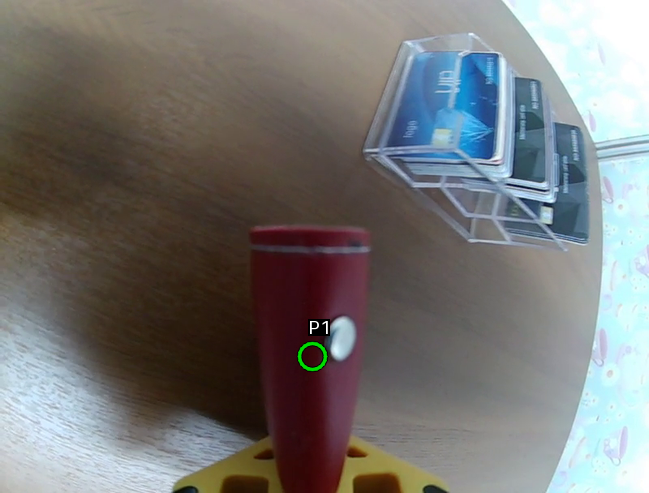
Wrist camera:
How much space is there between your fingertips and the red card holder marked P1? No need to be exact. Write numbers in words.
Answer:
Five centimetres.
